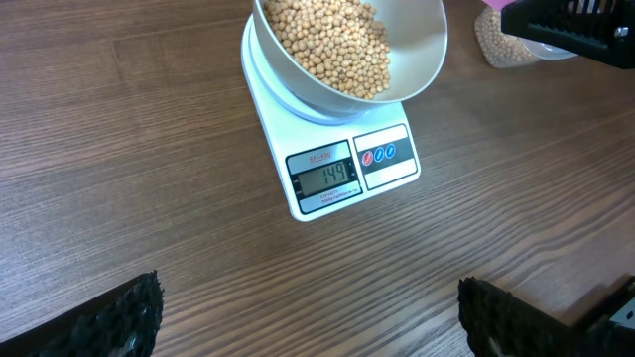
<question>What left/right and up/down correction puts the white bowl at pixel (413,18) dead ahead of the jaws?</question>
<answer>88 millimeters to the right and 76 millimeters up, then it's aligned.</answer>
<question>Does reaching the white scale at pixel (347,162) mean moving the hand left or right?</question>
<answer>right</answer>
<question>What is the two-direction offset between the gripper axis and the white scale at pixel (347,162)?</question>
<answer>The alignment correction needed for the white scale at pixel (347,162) in the gripper frame is 28 millimeters to the right and 50 millimeters down.</answer>
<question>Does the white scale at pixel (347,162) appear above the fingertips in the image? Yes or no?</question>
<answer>Yes.</answer>
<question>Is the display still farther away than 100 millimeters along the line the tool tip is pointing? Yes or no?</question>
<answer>Yes.</answer>
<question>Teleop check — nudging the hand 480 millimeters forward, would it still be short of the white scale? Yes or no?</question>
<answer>No.</answer>
